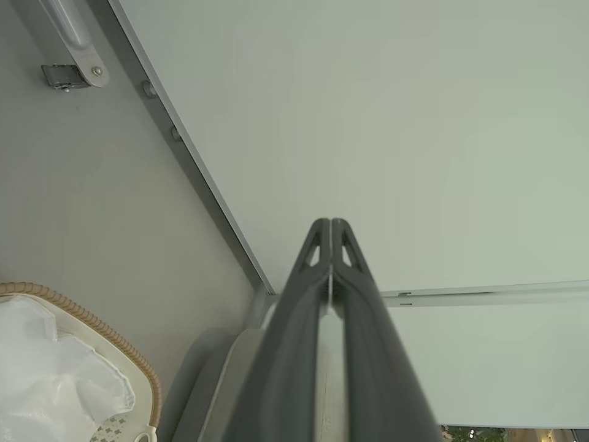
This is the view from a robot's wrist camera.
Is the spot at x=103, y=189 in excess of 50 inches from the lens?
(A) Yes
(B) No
(B) No
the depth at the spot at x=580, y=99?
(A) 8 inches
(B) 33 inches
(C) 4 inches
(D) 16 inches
(D) 16 inches
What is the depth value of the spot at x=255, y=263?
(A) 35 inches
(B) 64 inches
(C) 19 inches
(A) 35 inches
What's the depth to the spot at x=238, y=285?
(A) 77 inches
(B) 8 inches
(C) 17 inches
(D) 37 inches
(D) 37 inches
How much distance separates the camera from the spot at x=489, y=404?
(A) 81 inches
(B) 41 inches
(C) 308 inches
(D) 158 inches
(B) 41 inches
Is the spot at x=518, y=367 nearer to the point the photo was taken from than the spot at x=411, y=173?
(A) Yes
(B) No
(B) No
